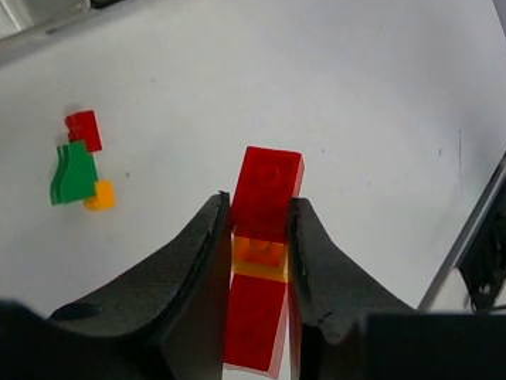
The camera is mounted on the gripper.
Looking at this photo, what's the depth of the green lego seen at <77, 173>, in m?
about 0.301 m
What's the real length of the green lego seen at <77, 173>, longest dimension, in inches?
about 1.2 in
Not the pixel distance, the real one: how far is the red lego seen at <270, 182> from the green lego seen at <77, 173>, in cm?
about 18.5 cm
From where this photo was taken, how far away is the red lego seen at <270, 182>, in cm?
about 15.1 cm
